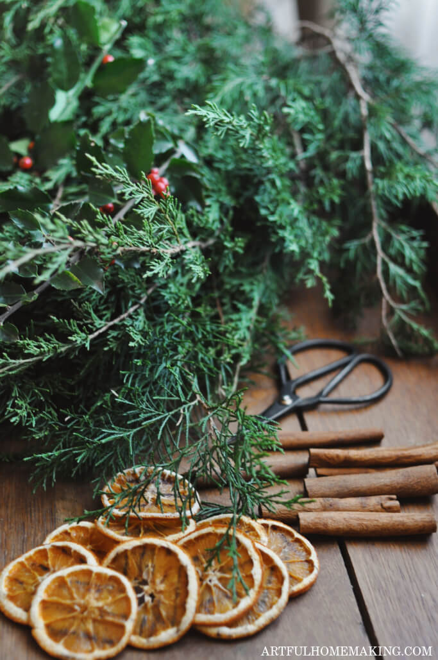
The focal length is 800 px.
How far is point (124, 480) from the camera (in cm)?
53.0
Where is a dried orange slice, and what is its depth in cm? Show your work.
Pixel: (158, 589)
Edges: (145, 539), (171, 643)
Span in the image = √((171 − 145)² + (643 − 539)²) = 107 px
Physical span ≈ 6.4 cm
Depth = focal length × physical span ÷ span in the image = 800 × 6.4 ÷ 107 = 47.9 cm
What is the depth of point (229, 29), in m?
0.77
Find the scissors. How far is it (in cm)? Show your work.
Pixel: (322, 396)
Edges: (232, 438), (385, 363)
Span in the image = √((385 − 232)² + (438 − 363)²) = 170 px
Physical span ≈ 13.5 cm
Depth = focal length × physical span ÷ span in the image = 800 × 13.5 ÷ 170 = 63.5 cm
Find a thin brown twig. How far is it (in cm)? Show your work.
Pixel: (368, 171)
Edges: (326, 28), (399, 356)
Span in the image = √((399 − 326)² + (356 − 28)²) = 336 px
Physical span ≈ 28.9 cm
Depth = focal length × physical span ÷ span in the image = 800 × 28.9 ÷ 336 = 68.8 cm
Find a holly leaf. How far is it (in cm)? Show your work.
Pixel: (139, 149)
Edges: (135, 176), (143, 121)
Span in the image = √((143 − 135)² + (176 − 121)²) = 56 px
Physical span ≈ 3.9 cm
Depth = focal length × physical span ÷ span in the image = 800 × 3.9 ÷ 56 = 55.7 cm
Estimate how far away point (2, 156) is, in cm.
63.2
